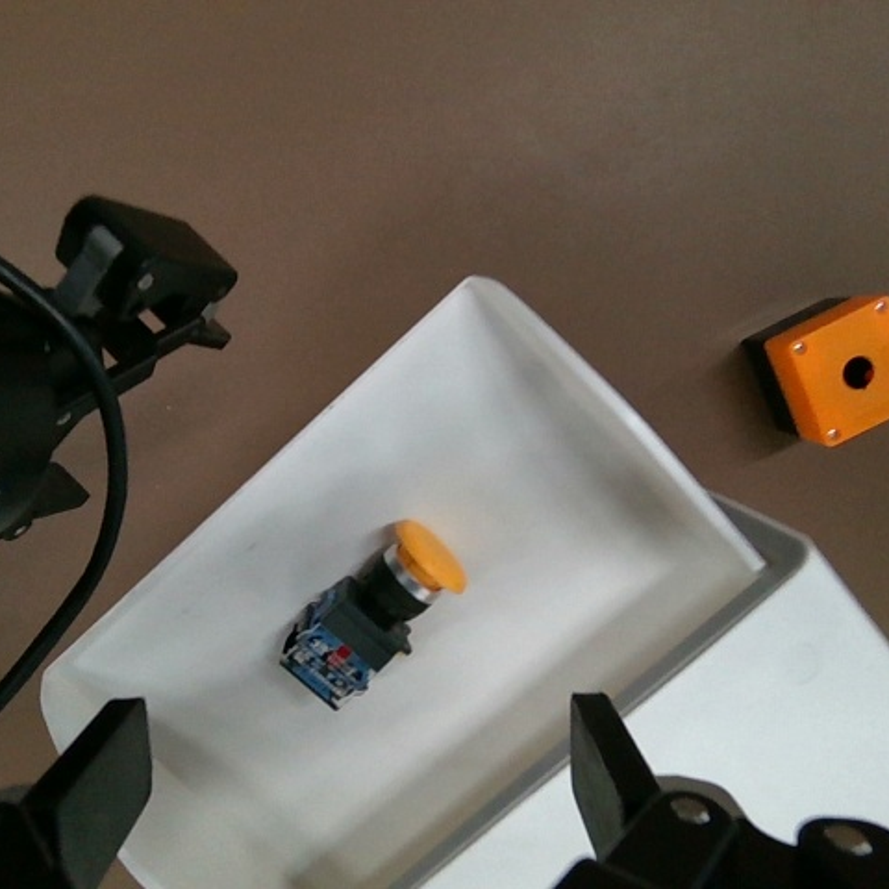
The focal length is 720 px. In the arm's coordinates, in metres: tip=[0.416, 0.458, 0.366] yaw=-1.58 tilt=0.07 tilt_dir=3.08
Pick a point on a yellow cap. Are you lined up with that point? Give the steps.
Yellow cap: at (426, 556)
Going straight down, the gripper lands at: (380, 524)
Error right in the picture ~ 0.019 m
Error up in the picture ~ -0.005 m
Picture right, in the arm's axes = (cos(yaw), sin(yaw)) = (cos(-1.58), sin(-1.58)) = (-0.009, -1.000)
Picture up, in the arm's axes = (-sin(yaw), cos(yaw)) = (1.000, -0.009)
Move = error right * picture right + error up * picture up = 0.019 * (-0.009, -1.000) + (-0.005) * (1.000, -0.009) = (-0.005, -0.019) m
Target = tip + move = (0.416, 0.458) + (-0.005, -0.019) = (0.411, 0.439) m
Length of the move = sqrt((-0.005)**2 + (-0.019)**2) = 0.01965 m
Lined up (within 0.02 m)? 0.01965 < 0.02, so yes
